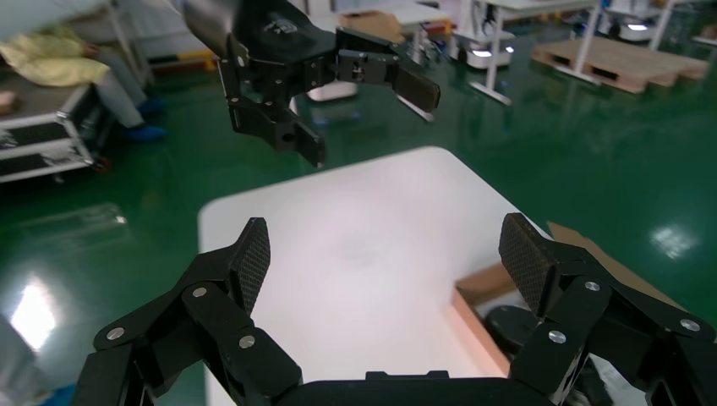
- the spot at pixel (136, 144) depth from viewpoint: 8.0ft
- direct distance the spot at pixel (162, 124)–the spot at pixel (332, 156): 4.6ft
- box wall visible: yes
